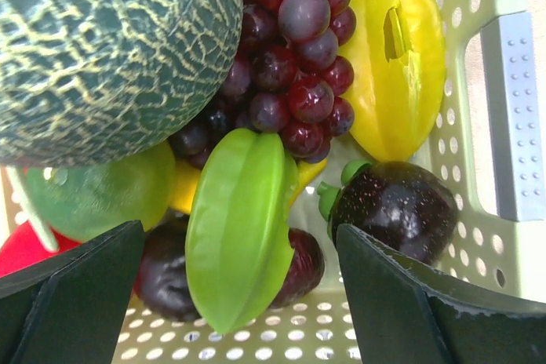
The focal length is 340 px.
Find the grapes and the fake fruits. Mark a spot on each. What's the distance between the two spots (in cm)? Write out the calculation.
Grapes: at (286, 79), depth ≈ 14.9 cm
Fake fruits: at (398, 73), depth ≈ 16.3 cm
Offset across the image ≈ 5.6 cm
Depth offset = 16.3 - 14.9 = 1.4 cm
Distance = √(offset across the image² + depth offset²) = √(5.6² + 1.4²) = 5.8 cm
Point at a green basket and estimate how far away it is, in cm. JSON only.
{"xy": [468, 223], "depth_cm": 16.5}
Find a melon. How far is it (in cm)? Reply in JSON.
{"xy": [76, 65], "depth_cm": 7.1}
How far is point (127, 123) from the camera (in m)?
0.09
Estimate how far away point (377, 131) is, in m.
0.18
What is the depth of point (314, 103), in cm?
14.8
